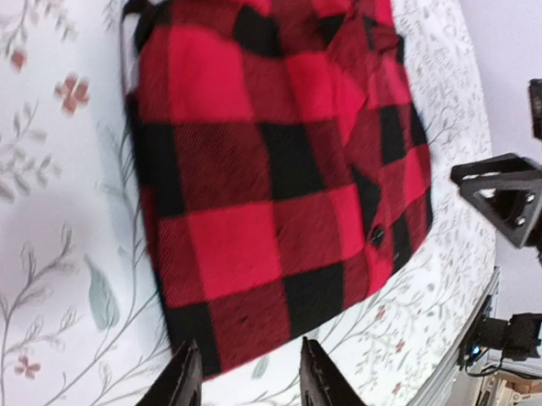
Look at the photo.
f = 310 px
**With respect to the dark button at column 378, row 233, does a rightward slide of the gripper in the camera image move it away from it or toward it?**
toward it

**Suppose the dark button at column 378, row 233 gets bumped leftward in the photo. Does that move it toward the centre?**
yes

